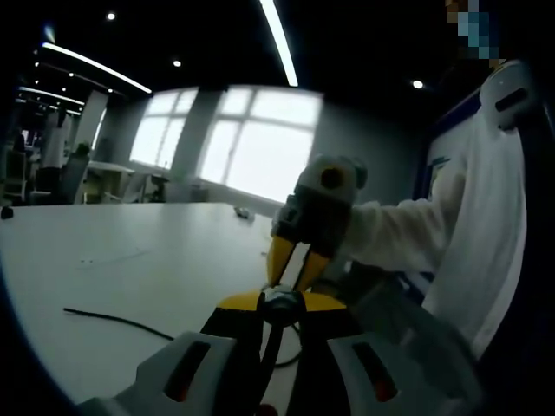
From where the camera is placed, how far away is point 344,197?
21.9 cm

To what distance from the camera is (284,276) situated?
0.69 m

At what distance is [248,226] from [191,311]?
103.9 centimetres

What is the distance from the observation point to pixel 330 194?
0.721 feet

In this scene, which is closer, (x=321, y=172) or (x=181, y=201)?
(x=321, y=172)

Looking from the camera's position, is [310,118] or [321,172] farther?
[310,118]

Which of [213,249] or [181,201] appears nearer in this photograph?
[213,249]

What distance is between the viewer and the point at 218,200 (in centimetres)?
265.6

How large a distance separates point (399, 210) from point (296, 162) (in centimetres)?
219.2

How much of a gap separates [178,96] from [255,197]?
2651 millimetres

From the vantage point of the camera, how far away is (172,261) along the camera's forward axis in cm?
52.9

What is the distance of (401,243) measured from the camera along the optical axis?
285 mm

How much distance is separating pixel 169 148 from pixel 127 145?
65.49 inches

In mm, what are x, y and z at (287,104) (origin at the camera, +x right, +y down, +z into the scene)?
(108, -1529, 2365)

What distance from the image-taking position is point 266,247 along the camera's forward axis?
3.335ft

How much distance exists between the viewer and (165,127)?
278.4cm

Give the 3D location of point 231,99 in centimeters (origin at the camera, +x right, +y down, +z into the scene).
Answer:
(-78.2, -179.5, 253.4)

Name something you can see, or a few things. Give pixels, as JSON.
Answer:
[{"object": "gland", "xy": [283, 305]}]
